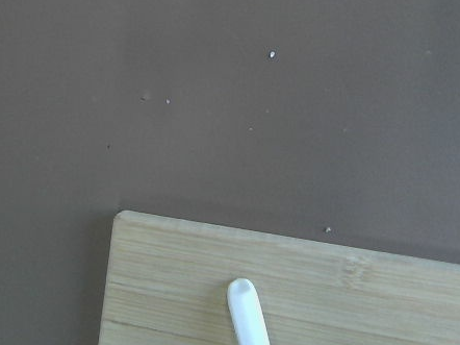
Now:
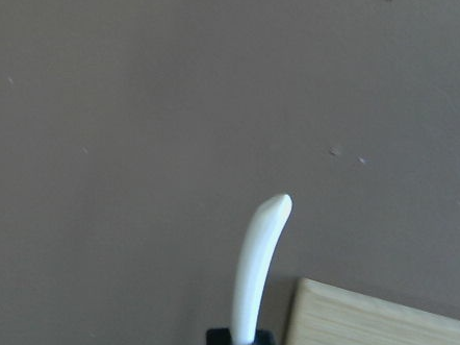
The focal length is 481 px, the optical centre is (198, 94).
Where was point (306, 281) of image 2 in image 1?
[121, 212]
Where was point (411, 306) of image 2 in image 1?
[216, 225]
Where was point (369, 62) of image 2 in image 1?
[167, 13]
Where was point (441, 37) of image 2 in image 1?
out of view
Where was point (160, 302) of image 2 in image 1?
[9, 246]
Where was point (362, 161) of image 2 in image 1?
[167, 102]
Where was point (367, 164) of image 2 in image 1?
[172, 104]
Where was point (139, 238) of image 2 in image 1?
out of view
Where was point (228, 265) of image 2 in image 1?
[63, 207]
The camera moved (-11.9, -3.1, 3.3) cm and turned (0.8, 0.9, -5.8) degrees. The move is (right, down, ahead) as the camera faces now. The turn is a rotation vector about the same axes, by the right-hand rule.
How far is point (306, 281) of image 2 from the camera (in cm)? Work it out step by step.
Same point in image 1: (121, 212)
Lens distortion: small
With the camera's turn undone = (121, 212) rotated by (-0.8, -0.9, 5.8) degrees = (101, 211)
Disparity in x = 101 − 306 = -205 px
Pixels from centre = 101 − 198 = -97 px
Depth = (focal length × move right − pixels from centre × move ahead) ÷ disparity = (481 × (-11.9) − (-97) × 3.3) ÷ (-205) = (-5723.9 − (-320.1)) ÷ (-205) = -5403.8 ÷ (-205) = 26.4 cm
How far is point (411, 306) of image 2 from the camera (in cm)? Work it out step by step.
Same point in image 1: (216, 225)
Lens distortion: small
With the camera's turn undone = (216, 225) rotated by (-0.8, -0.9, 5.8) degrees = (195, 233)
Disparity in x = 195 − 411 = -216 px
Pixels from centre = 195 − 198 = -3 px
Depth = (focal length × move right − pixels from centre × move ahead) ÷ disparity = (481 × (-11.9) − (-3) × 3.3) ÷ (-216) = (-5723.9 − (-9.9)) ÷ (-216) = -5714 ÷ (-216) = 26.5 cm
